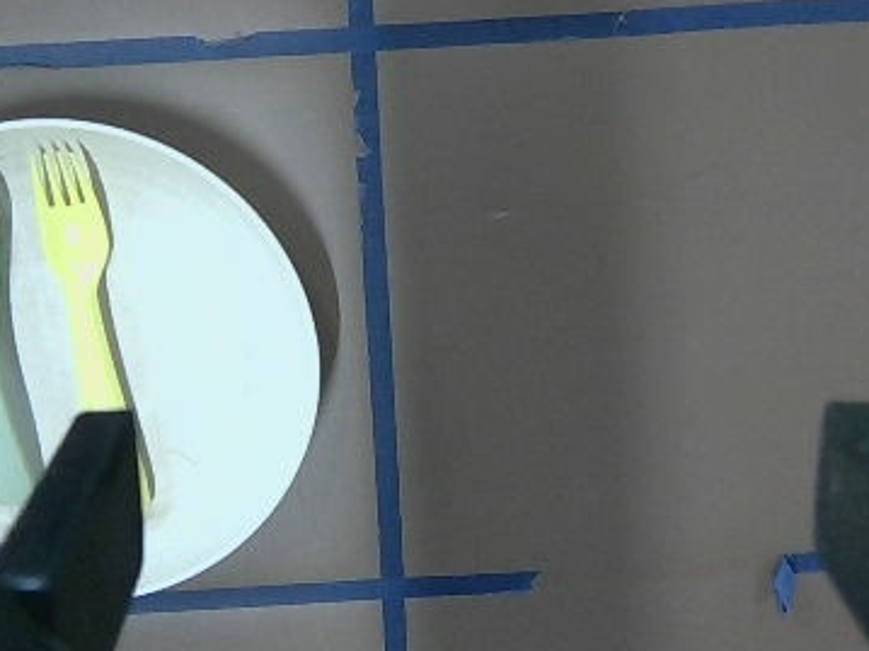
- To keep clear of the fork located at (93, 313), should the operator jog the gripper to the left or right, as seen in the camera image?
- right
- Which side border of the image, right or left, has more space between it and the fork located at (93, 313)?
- right
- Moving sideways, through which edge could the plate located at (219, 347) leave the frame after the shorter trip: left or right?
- left
